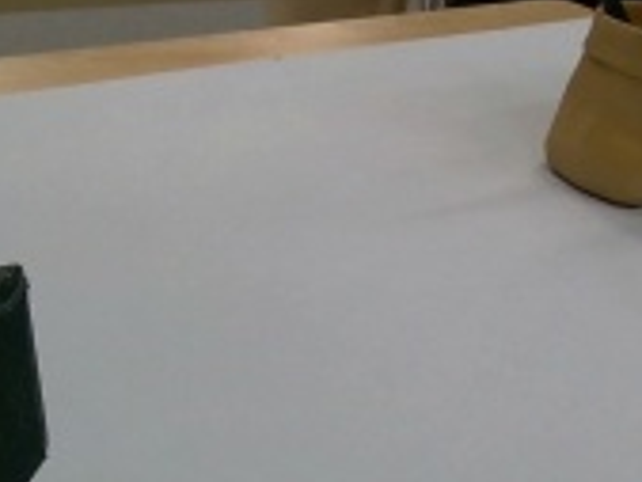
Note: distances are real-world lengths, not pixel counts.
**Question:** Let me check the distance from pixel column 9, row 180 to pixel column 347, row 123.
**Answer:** About 168 millimetres

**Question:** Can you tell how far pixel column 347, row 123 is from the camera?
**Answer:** About 427 millimetres

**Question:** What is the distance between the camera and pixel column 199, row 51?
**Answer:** About 549 millimetres

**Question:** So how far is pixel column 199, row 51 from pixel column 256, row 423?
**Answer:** About 364 millimetres

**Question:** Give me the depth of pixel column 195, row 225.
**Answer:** About 326 millimetres

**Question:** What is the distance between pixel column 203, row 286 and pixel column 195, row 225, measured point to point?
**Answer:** About 41 millimetres

